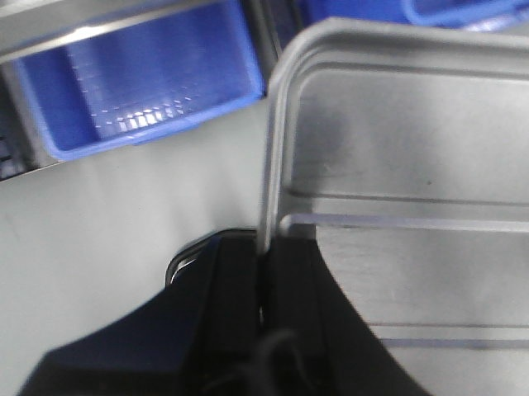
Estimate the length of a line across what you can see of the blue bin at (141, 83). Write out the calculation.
Real size ≈ 34.3 cm
Opposite edges: (34, 114), (253, 51)
Size in the image = √((253 − 34)² + (114 − 51)²) = 228 px
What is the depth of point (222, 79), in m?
0.816
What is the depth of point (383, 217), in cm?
14.4
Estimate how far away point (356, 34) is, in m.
0.115
